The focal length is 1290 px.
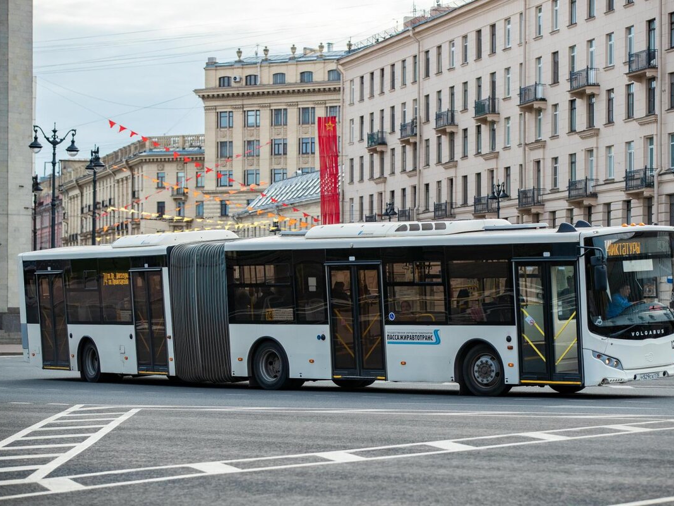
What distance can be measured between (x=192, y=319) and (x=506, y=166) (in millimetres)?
46514

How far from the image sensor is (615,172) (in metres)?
60.1

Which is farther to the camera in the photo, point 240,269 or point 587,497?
point 240,269

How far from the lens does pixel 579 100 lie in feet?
208

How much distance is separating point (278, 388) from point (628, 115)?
127ft

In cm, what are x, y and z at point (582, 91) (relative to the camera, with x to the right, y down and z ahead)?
(1178, -776, 6206)

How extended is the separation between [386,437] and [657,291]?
8.06 metres

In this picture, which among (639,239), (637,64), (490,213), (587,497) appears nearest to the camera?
(587,497)

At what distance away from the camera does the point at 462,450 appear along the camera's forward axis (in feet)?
42.1

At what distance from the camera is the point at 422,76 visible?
261ft

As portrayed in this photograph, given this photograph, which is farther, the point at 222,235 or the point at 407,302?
the point at 222,235

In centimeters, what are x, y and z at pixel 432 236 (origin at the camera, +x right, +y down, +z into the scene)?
(163, -28, 2211)

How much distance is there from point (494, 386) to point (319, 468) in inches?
388

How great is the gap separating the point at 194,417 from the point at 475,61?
191 ft

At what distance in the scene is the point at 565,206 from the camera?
64.3m

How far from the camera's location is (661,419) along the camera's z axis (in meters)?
15.7

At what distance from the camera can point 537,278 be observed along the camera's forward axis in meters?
20.7

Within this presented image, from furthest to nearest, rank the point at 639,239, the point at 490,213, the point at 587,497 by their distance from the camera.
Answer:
1. the point at 490,213
2. the point at 639,239
3. the point at 587,497

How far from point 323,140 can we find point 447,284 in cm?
3716

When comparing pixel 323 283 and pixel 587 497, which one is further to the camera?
pixel 323 283

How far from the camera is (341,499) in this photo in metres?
9.87

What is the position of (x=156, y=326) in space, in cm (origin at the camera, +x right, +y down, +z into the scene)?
(-365, 149, 2626)

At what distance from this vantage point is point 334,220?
6207 cm
